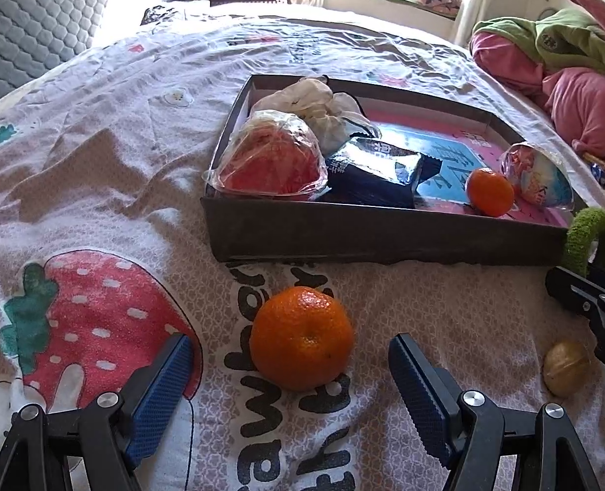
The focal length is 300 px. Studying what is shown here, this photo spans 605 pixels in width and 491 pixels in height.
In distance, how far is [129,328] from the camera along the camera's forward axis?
107 millimetres

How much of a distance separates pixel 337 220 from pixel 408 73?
474 mm

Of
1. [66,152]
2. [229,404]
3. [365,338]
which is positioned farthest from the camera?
[66,152]

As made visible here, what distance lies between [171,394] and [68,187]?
0.185m

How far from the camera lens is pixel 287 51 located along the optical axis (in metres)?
0.440

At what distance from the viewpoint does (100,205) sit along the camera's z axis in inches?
6.81

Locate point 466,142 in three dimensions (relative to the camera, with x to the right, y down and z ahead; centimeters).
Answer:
(17.9, -11.3, 28.4)

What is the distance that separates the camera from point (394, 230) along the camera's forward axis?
141 mm

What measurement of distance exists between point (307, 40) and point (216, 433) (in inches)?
25.51

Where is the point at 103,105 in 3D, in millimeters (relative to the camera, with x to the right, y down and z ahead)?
(-209, -150, 245)

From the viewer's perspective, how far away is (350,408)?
0.348 ft

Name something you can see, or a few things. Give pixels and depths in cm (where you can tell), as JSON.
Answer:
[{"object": "grey quilted headboard", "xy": [4, 17]}, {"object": "loose mandarin", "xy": [302, 337], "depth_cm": 10.0}, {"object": "walnut", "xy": [567, 367]}, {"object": "dark shallow box", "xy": [388, 239], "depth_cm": 14.5}]

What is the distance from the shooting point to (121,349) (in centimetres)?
10.1

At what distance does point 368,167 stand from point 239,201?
0.080 meters

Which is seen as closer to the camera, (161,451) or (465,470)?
(465,470)

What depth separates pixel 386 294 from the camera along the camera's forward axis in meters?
0.139

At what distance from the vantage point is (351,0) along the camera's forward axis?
2.007 meters
